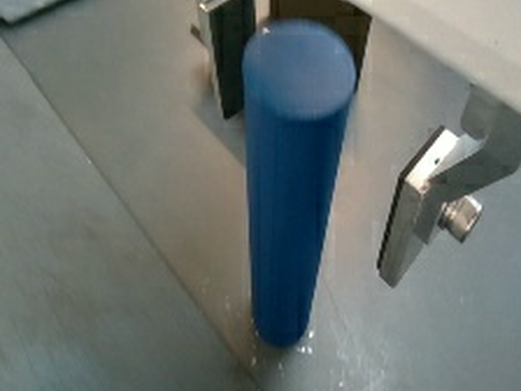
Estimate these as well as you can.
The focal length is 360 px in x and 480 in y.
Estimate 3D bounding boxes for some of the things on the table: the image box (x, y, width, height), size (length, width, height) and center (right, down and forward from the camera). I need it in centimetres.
1. blue cylinder: [244, 21, 112, 326], [3.9, 3.8, 14.9], [1.4, 1.9, 18.9] cm

